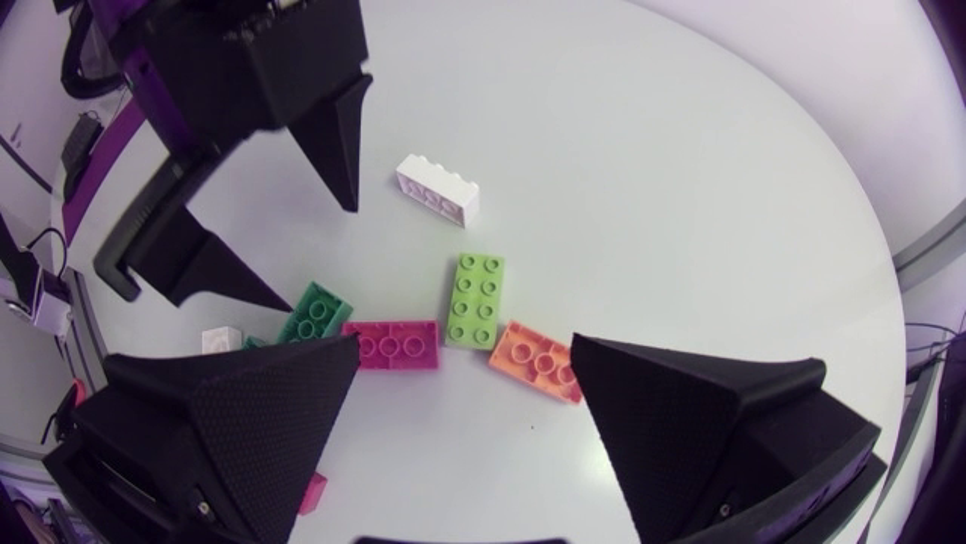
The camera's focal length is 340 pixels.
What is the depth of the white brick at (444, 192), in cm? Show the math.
Real size ~ 6.8 cm
Opposite edges: (397, 168), (478, 210)
Size in the image = sqrt((478 - 397)**2 + (210 - 168)**2) = 91 px
Depth = focal length * real size / size in the image = 340 * 6.8 / 91 = 25.4 cm
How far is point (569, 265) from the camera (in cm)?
24.5
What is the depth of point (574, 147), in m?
0.29
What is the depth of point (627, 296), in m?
0.23
